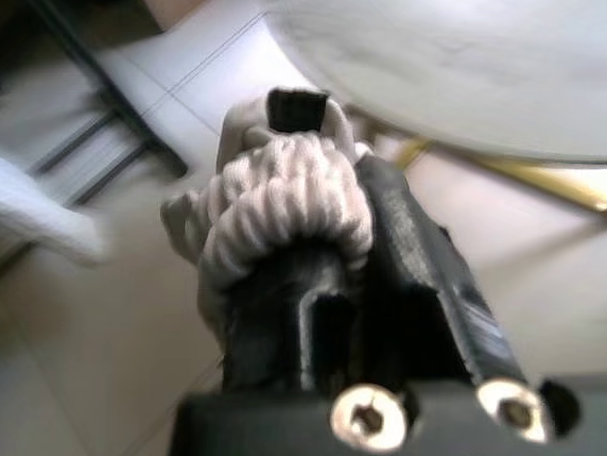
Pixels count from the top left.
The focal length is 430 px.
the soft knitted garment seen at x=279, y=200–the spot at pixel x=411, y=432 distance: 4 centimeters.
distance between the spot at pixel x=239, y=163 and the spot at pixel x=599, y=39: 38 centimeters.
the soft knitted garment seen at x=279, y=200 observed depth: 6 centimeters.
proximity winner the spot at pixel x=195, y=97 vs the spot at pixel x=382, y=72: The spot at pixel x=382, y=72.
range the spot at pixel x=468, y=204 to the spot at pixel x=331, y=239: 80 centimeters.
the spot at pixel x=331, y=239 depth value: 7 centimeters.
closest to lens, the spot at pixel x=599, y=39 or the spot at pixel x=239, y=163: The spot at pixel x=239, y=163.
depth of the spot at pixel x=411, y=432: 6 centimeters.
